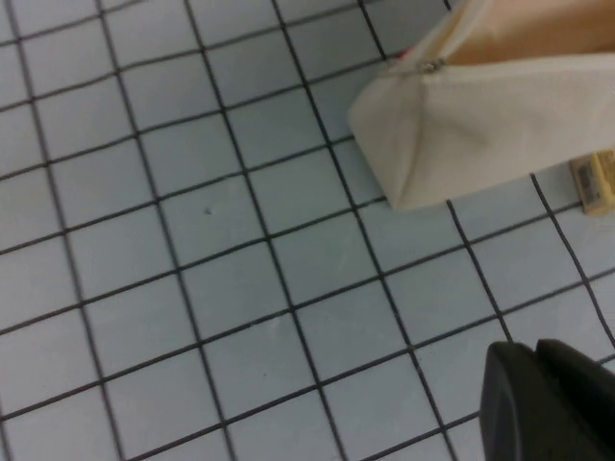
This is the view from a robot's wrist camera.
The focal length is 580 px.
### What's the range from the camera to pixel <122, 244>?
12.0 in

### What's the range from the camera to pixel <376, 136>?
11.2 in

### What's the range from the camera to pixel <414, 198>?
11.7 in

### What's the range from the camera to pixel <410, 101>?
9.4 in

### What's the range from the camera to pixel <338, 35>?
13.7 in

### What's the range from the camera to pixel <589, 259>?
12.3 in

